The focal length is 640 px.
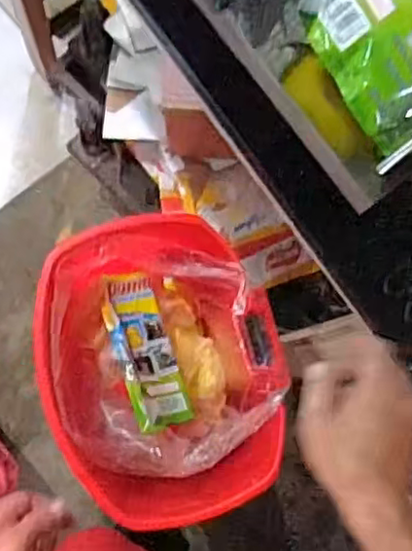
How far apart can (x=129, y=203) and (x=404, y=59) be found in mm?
942

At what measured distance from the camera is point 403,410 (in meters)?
0.460

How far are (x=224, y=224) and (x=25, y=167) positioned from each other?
0.569 meters

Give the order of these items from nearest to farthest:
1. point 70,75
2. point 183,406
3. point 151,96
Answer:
point 183,406
point 151,96
point 70,75

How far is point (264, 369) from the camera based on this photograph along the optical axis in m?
0.825

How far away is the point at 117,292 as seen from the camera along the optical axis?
0.893m

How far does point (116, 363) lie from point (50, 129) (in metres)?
0.740

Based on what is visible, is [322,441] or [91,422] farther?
[91,422]

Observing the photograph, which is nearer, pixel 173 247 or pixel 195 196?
pixel 173 247

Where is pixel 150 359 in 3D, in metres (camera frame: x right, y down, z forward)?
(-0.076, 0.115, 0.872)

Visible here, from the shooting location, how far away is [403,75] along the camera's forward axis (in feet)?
1.427

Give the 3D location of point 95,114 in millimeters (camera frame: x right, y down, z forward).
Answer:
(-200, -290, 1223)

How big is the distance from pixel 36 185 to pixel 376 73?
1112 millimetres

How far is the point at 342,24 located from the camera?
0.439m

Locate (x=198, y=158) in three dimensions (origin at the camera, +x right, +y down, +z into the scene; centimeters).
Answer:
(-1.1, -19.3, 110.8)

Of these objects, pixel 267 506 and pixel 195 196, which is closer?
pixel 195 196

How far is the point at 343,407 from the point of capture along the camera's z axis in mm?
479

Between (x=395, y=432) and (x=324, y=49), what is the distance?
0.268 meters

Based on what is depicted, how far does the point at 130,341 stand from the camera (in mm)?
862

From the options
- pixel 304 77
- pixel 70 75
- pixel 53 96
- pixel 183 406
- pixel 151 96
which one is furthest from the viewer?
pixel 53 96

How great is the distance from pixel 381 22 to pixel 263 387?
0.498m

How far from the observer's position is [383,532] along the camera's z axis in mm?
428

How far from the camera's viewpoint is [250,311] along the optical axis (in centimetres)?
84.8
